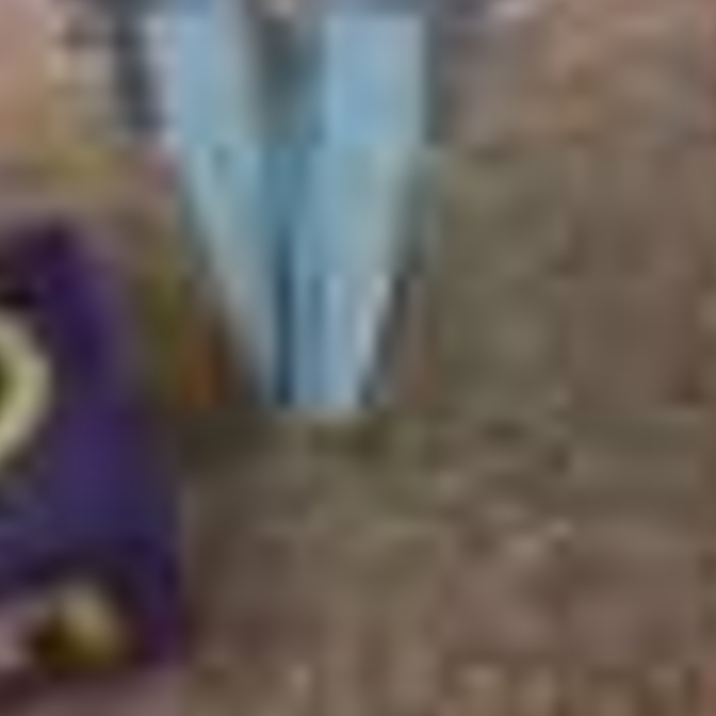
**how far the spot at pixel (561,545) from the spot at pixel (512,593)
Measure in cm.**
0.8 centimeters.

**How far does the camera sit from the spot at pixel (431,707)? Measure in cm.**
17.3 centimeters.

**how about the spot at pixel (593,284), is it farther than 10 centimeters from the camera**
Yes.

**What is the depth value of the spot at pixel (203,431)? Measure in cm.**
19.0 centimeters.

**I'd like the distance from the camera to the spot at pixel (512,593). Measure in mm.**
179 millimeters.

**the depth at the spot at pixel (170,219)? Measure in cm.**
20.5 centimeters.

